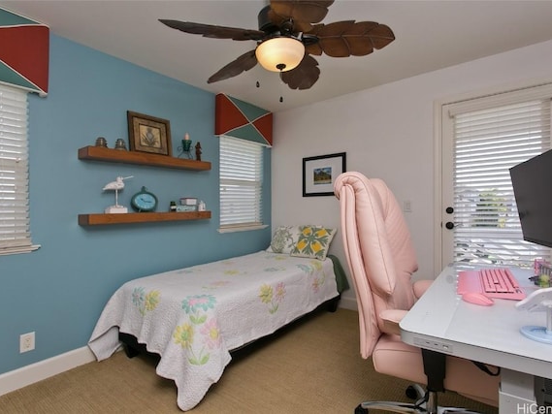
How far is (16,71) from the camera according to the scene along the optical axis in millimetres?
1969

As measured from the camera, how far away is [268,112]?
12.7 feet

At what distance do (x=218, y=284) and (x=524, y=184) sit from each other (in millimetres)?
1912

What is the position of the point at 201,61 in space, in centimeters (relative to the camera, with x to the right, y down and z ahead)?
(-64, -125, 260)

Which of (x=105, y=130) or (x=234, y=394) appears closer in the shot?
(x=234, y=394)

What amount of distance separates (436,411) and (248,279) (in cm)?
146

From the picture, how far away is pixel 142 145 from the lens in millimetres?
2615

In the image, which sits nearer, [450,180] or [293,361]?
[293,361]

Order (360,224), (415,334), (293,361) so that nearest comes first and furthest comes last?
(415,334)
(360,224)
(293,361)

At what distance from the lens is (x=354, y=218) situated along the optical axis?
1253 mm

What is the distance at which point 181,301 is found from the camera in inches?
75.4

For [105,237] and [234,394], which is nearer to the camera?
[234,394]

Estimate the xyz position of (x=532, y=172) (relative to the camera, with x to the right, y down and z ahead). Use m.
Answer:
(1.06, -0.14, 1.20)

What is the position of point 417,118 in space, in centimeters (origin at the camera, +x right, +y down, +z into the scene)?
(137, -85, 285)

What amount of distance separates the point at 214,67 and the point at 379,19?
1.44 metres

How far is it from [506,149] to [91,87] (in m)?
3.35

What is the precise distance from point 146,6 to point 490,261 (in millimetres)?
3163

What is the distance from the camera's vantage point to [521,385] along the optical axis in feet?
2.57

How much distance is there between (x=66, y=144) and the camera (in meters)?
2.23

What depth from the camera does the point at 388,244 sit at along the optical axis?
1247mm

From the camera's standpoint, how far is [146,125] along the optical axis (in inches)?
105

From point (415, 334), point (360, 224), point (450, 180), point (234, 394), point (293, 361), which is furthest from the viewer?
point (450, 180)

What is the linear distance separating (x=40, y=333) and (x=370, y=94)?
348 cm
